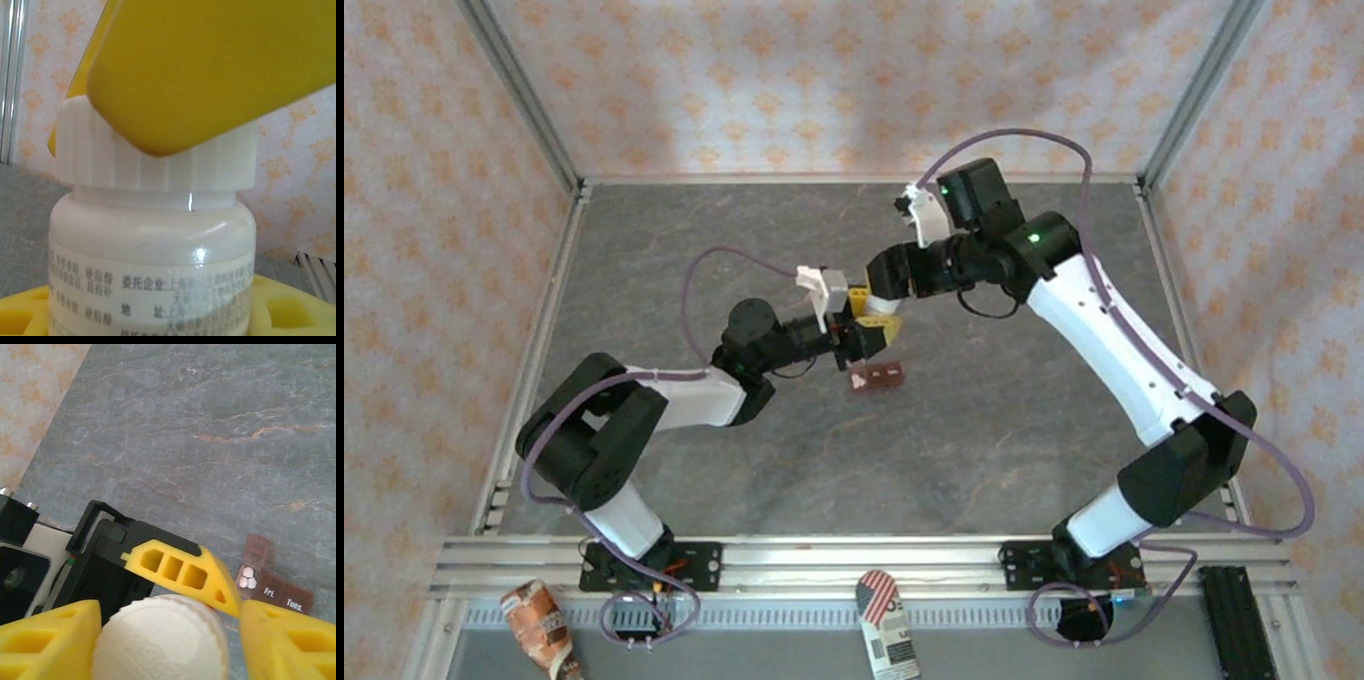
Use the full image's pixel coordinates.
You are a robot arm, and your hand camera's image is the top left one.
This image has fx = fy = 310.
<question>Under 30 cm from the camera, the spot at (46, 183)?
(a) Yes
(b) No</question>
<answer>b</answer>
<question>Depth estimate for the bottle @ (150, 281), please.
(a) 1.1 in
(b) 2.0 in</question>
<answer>b</answer>
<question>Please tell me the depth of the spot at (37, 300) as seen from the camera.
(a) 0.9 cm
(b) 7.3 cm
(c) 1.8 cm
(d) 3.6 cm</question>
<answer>b</answer>
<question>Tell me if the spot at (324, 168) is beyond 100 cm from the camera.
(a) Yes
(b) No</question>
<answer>b</answer>
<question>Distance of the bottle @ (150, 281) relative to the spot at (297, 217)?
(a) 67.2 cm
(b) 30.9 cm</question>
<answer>a</answer>
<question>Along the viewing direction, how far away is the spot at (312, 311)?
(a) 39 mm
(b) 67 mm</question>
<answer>b</answer>
